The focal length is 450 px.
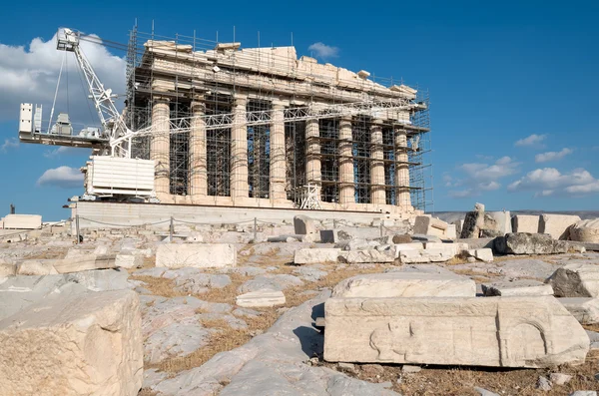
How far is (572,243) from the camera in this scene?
493 inches

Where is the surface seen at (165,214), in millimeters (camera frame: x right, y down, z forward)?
(-7048, 891, 23844)

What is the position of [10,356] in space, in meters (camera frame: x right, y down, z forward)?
(-1.96, 1.08, 3.08)

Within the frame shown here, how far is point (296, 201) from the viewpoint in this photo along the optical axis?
111 ft

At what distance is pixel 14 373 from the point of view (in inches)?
121

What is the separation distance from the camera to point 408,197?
3628cm

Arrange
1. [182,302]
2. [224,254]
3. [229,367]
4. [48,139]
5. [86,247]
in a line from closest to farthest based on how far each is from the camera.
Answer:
[229,367] → [182,302] → [224,254] → [86,247] → [48,139]

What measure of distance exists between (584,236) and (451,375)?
1212cm

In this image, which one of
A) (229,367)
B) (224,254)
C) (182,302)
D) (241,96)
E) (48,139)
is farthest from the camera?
(241,96)

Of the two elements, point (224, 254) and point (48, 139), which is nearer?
point (224, 254)

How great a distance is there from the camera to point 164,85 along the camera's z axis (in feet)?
90.9

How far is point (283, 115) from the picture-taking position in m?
31.2

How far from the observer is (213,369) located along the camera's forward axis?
395 cm

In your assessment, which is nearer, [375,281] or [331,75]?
[375,281]

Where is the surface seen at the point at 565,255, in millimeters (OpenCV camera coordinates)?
(6685, 1455, 11414)

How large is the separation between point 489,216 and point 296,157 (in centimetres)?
2130

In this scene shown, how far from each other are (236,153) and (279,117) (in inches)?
162

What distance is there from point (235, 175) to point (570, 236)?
1988 centimetres

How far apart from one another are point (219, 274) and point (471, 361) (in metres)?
5.88

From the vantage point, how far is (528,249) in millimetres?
11883

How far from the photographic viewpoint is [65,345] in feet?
9.81

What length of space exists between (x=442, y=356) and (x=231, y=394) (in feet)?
6.02

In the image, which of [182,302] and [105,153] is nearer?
[182,302]
